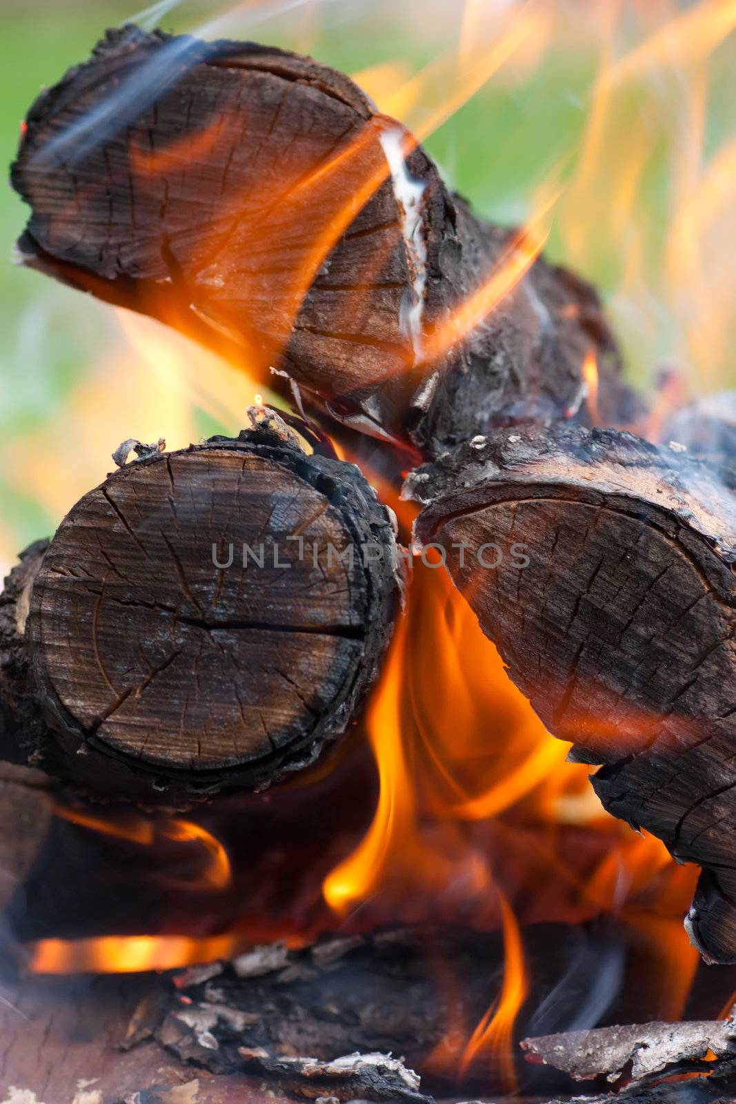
Q: Let me know the depth of the firewood at (299, 239).
A: 12.0 inches.
